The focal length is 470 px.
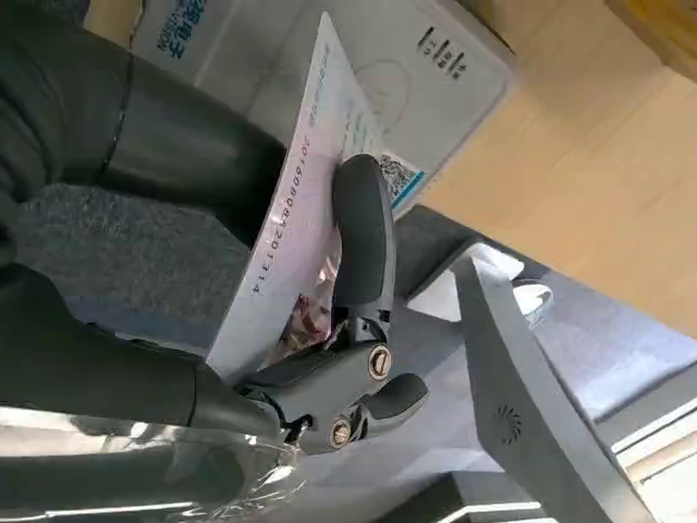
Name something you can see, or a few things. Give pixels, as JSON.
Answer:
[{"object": "white printed card", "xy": [291, 233]}]

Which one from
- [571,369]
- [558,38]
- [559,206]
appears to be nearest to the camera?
[558,38]

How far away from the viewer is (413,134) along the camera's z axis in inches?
7.07

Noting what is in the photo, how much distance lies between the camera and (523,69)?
21.1 centimetres

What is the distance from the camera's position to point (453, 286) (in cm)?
148.9

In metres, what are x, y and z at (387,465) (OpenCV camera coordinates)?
(0.208, 1.107, 2.538)

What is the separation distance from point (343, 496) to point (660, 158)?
277.4 centimetres

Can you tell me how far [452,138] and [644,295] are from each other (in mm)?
307

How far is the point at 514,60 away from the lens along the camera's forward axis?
6.86 inches

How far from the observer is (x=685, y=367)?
110.34 inches

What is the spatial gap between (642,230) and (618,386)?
282.9 cm

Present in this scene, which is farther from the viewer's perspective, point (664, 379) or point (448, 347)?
point (664, 379)

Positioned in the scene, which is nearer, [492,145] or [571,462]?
[492,145]

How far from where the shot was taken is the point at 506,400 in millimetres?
1198

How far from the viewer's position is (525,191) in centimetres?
26.7

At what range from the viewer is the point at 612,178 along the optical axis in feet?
0.918

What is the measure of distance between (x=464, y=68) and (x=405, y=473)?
9.277 feet

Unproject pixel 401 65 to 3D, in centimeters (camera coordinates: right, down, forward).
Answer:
(1.8, -6.6, 16.0)
